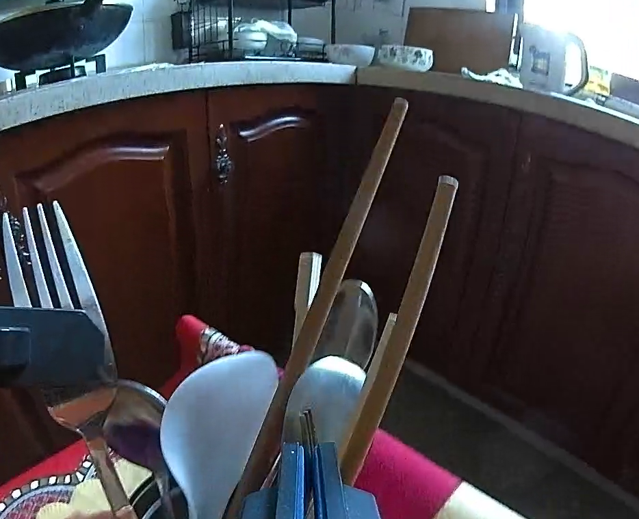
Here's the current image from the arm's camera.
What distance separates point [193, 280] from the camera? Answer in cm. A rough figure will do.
Around 82 centimeters
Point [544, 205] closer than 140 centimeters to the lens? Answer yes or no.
Yes
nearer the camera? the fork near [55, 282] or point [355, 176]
The fork near [55, 282]
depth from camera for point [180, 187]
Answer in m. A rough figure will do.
Around 0.73 meters
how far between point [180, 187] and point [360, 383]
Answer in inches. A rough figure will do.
Around 26 inches
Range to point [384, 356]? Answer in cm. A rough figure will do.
Around 12 centimeters
